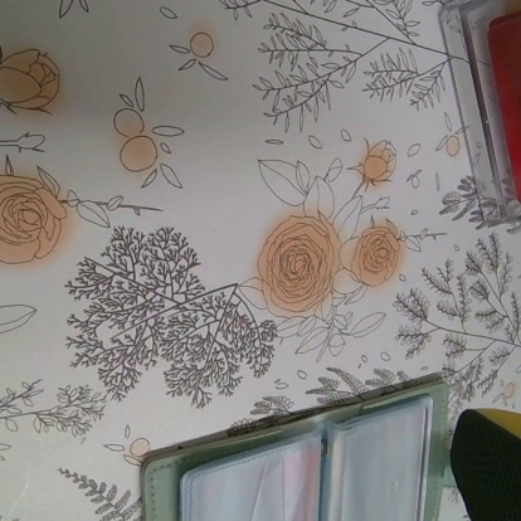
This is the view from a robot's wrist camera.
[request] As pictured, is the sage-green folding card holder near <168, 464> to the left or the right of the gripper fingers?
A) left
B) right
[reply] A) left
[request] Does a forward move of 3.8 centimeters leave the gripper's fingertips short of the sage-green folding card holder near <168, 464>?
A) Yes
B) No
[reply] A) Yes
